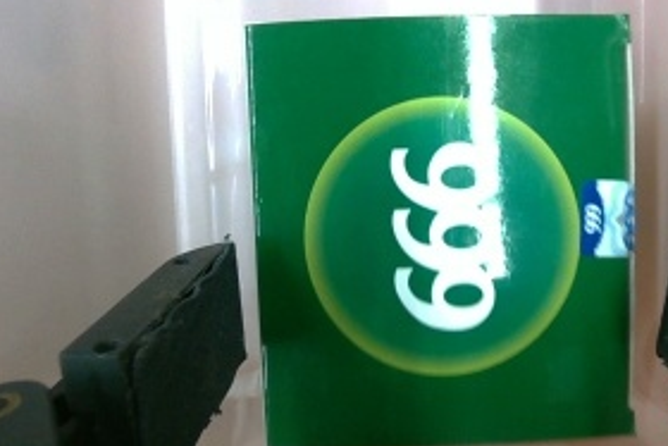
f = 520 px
Prompt: width of the green box at <442, 122>?
Response: 7.3 centimeters

Prompt: I'd like the distance from the camera to the green box at <442, 122>.
Response: 9.8 centimeters

